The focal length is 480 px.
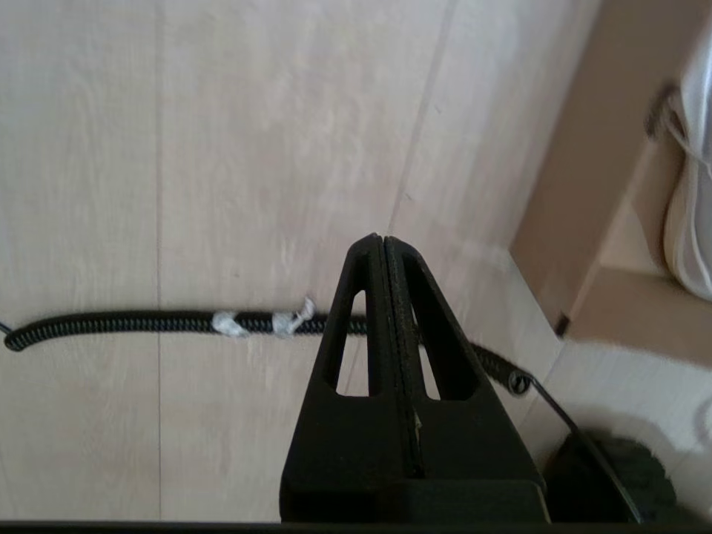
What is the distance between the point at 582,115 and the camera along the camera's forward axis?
0.346m

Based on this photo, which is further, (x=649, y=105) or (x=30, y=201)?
(x=30, y=201)

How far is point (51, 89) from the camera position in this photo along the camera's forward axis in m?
0.381

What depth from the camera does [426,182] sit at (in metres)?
0.414

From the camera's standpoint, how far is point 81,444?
1.955 feet

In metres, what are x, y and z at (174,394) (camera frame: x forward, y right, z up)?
(0.544, -0.209, -0.145)

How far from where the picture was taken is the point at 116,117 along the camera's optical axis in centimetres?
39.2

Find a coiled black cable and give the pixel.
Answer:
(162, 322)

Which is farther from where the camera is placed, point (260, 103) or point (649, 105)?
point (260, 103)

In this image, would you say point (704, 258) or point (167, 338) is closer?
point (704, 258)

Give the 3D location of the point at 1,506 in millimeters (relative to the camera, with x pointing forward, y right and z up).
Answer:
(674, -516, -348)

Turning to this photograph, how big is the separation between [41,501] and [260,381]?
423 millimetres

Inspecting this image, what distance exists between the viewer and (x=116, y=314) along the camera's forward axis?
0.480 m

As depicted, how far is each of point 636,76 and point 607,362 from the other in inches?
12.25

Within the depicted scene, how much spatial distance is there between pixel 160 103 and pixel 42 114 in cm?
10.2

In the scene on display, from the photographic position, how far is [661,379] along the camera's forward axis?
51.0 cm

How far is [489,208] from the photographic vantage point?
16.68 inches

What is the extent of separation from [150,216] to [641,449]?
52.3 cm
